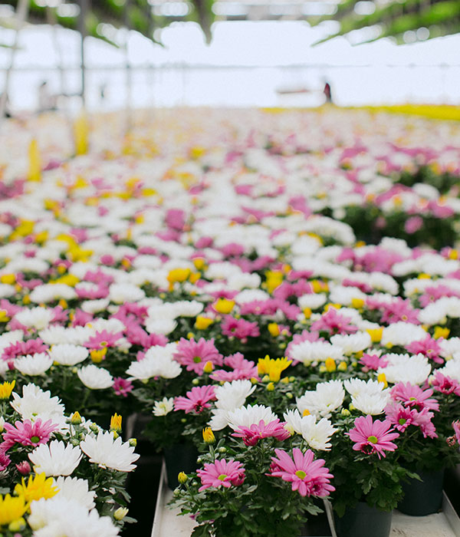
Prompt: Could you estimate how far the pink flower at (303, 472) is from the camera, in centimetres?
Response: 87.9 cm

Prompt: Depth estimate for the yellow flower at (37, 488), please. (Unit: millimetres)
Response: 839 mm

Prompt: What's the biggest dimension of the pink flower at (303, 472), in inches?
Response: 2.9 in

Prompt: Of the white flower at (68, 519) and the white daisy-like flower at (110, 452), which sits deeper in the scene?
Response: the white daisy-like flower

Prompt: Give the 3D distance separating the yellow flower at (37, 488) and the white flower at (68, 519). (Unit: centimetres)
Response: 6.6 cm

